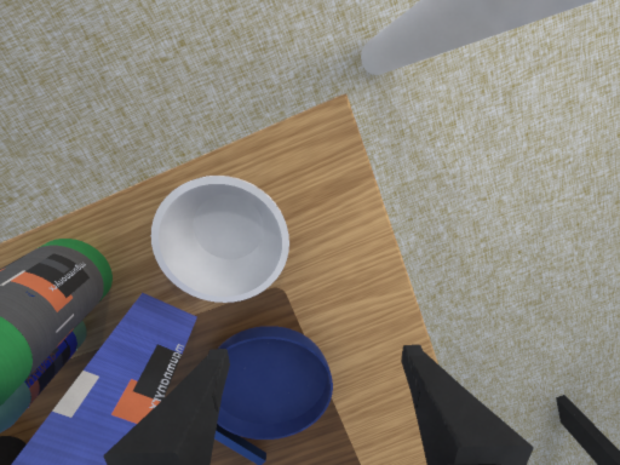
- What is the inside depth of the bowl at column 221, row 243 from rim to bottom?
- 1.3 inches
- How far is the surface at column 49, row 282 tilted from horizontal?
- 90°
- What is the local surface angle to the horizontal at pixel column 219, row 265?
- 54°
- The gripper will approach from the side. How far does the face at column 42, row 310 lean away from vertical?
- 0°
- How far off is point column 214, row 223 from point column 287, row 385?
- 6.9 inches
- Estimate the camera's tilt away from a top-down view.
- 20°
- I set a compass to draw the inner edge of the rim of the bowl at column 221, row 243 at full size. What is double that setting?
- 3.3 inches
